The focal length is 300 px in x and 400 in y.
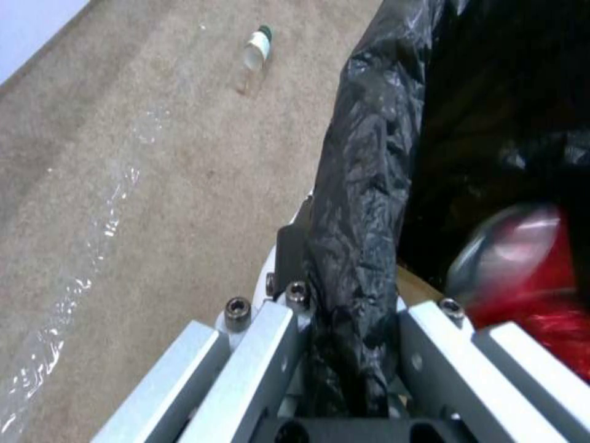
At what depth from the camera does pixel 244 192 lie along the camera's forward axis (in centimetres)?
59.4

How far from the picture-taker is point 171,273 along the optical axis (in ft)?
1.61

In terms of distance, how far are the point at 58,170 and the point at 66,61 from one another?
8.41 inches

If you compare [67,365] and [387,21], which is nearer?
[387,21]

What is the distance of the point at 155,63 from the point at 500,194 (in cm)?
70.4

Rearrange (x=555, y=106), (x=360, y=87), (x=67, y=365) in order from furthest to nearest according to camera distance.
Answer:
(x=67, y=365), (x=555, y=106), (x=360, y=87)

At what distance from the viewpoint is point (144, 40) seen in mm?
695

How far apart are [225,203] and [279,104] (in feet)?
0.85

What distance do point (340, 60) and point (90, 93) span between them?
2.056 feet

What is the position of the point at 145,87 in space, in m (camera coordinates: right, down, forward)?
(-0.317, -0.215, 0.640)

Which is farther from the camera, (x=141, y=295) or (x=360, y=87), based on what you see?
(x=141, y=295)

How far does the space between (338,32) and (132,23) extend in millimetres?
575

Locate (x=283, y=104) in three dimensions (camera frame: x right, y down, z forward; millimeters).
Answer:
(-24, -211, 727)

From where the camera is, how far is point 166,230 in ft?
1.70

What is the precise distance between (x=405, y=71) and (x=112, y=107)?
25.35 inches

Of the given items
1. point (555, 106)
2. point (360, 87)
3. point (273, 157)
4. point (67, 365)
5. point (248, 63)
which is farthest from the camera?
point (248, 63)

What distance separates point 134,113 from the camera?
0.60 m

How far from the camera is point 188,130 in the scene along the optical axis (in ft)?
2.04

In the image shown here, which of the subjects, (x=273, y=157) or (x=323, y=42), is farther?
(x=323, y=42)

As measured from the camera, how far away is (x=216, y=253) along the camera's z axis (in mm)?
526

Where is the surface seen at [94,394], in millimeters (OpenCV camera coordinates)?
(-265, 173, 397)

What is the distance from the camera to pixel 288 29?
864 millimetres

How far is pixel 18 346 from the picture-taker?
15.58 inches
